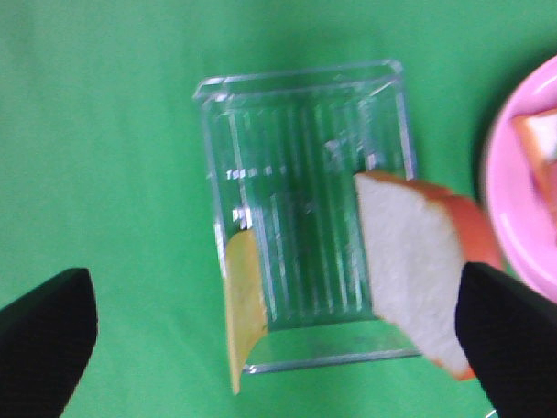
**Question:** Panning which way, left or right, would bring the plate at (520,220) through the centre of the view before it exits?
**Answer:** right

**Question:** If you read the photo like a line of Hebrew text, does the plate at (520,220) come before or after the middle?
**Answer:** before

